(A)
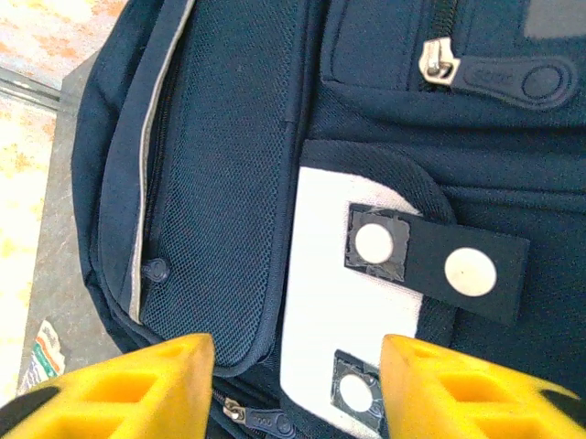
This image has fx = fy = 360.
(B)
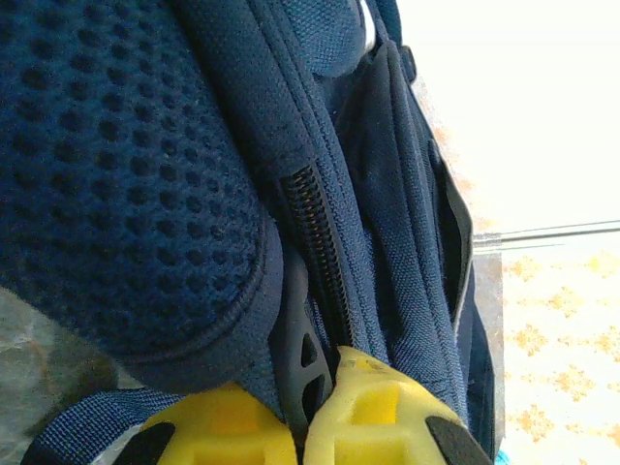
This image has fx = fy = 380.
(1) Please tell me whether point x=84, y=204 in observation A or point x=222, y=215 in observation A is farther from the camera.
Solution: Point x=84, y=204 in observation A
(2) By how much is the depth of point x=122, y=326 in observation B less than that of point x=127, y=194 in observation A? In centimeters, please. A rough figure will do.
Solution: 17 cm
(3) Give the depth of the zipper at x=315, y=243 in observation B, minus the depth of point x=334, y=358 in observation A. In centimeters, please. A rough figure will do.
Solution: -6 cm
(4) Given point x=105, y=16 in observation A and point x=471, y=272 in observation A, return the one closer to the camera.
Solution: Point x=471, y=272 in observation A
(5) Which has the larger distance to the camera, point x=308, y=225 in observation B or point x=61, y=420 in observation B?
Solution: Point x=61, y=420 in observation B
